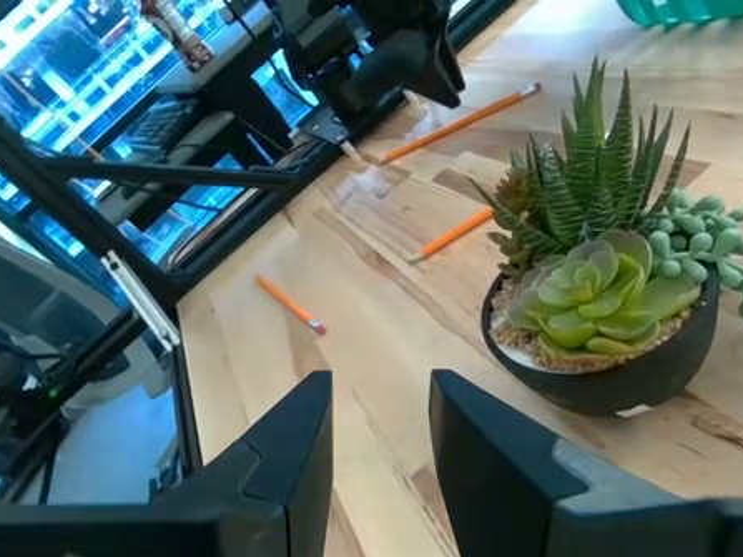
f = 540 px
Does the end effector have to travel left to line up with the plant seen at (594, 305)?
no
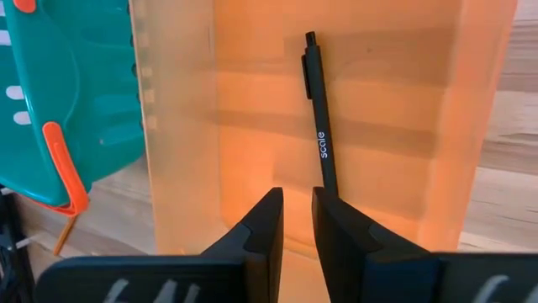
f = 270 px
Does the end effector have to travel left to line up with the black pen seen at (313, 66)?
no
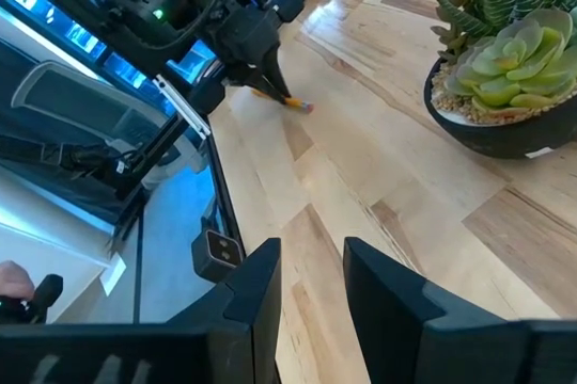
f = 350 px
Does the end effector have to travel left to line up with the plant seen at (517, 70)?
no
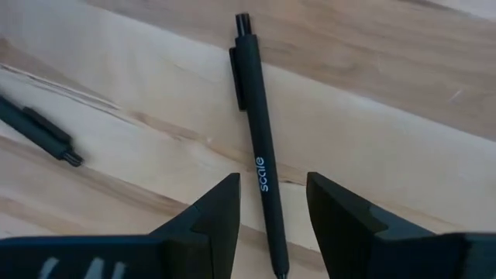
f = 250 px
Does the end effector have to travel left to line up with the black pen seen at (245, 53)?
yes
